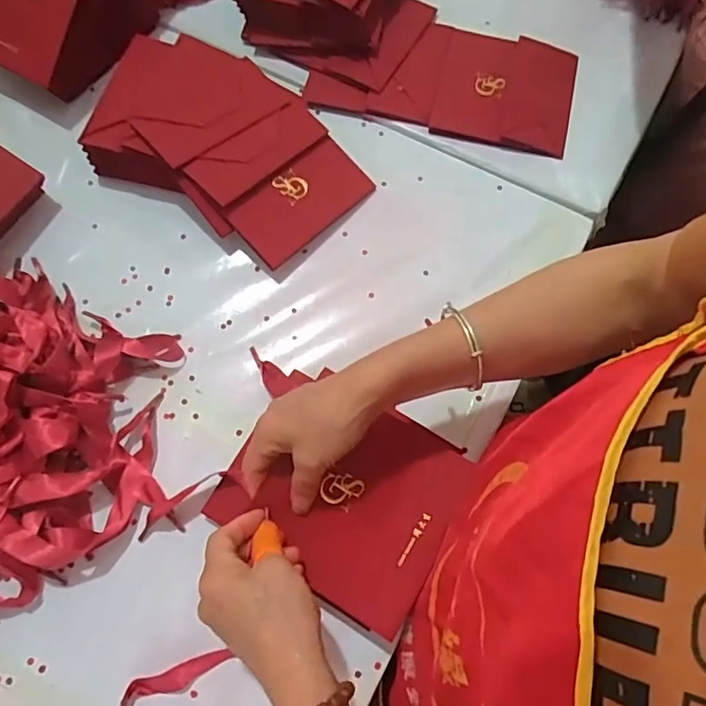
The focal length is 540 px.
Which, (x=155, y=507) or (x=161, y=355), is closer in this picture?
(x=155, y=507)

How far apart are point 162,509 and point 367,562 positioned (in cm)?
16.8

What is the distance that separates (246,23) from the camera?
0.582m

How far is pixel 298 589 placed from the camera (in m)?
0.314

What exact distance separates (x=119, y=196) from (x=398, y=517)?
1.373 feet

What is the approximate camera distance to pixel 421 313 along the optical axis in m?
0.503

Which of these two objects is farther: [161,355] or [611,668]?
[161,355]

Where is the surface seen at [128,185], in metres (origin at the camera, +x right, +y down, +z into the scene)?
(-0.229, -0.170, 0.547)

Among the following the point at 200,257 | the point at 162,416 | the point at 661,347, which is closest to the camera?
the point at 661,347

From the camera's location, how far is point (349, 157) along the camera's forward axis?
0.540 meters

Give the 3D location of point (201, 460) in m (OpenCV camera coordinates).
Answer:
(-0.129, 0.091, 0.456)

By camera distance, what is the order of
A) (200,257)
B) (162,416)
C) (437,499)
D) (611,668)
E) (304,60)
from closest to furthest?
(611,668), (437,499), (162,416), (200,257), (304,60)

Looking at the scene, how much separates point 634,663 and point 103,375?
43.2cm

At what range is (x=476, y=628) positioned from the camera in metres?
0.280

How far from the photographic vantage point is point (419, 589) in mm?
387

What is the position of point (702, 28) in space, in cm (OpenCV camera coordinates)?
(36.5, -34.0, 56.2)

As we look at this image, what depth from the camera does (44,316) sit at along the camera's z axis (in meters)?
0.471

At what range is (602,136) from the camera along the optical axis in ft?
1.828

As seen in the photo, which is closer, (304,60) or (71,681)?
(71,681)

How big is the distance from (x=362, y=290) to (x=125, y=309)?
0.222 meters

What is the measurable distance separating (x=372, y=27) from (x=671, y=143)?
361 millimetres

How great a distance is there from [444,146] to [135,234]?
0.326 metres

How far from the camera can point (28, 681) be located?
0.404 metres
